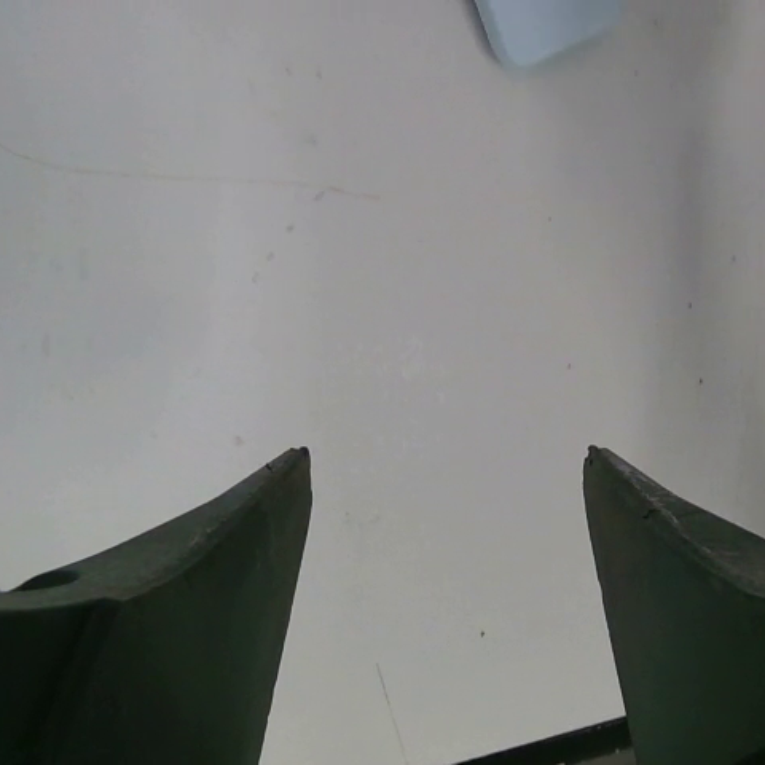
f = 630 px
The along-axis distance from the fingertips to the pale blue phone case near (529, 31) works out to 0.236 meters.
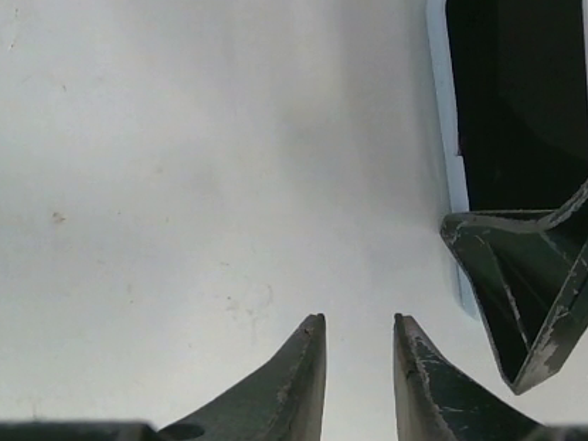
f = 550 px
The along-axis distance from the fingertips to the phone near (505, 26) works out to 0.135 meters.
